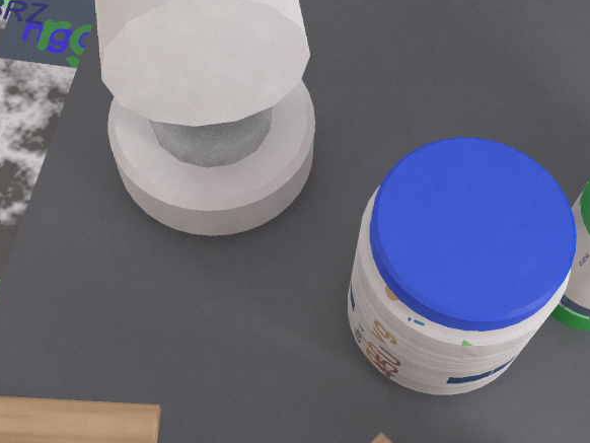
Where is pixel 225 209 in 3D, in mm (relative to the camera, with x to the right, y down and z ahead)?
(-33, -6, 415)

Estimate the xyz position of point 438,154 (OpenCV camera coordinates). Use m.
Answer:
(0.059, -0.027, 0.353)

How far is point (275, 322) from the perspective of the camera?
42.3cm

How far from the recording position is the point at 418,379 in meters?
0.387

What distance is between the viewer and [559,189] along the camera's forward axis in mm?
347

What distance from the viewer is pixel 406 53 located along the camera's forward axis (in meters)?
0.497

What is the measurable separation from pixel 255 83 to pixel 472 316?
124 mm

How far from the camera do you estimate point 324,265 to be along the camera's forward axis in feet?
1.433

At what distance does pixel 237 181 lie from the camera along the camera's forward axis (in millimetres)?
418

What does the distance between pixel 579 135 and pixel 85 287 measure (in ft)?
0.902

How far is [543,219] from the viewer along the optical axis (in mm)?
341

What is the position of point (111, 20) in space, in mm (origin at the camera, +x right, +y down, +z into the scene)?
(-65, -71, 313)

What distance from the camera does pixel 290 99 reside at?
0.439 meters

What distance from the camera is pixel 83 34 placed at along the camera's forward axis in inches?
19.67

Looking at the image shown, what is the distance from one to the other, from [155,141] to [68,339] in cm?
10.4
